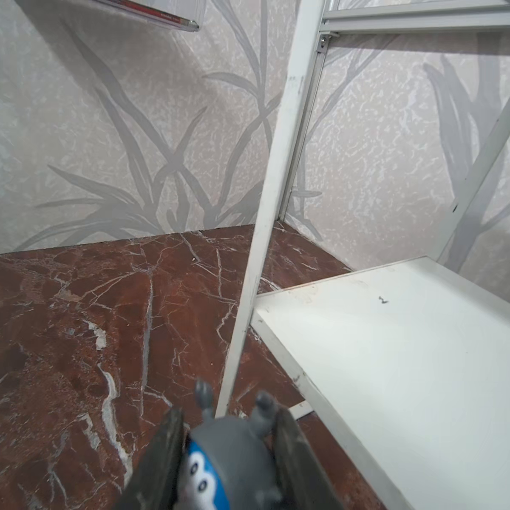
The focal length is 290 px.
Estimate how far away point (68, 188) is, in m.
0.515
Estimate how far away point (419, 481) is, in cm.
10.3
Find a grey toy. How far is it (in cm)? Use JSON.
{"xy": [227, 475], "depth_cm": 7.5}
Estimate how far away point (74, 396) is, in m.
0.281
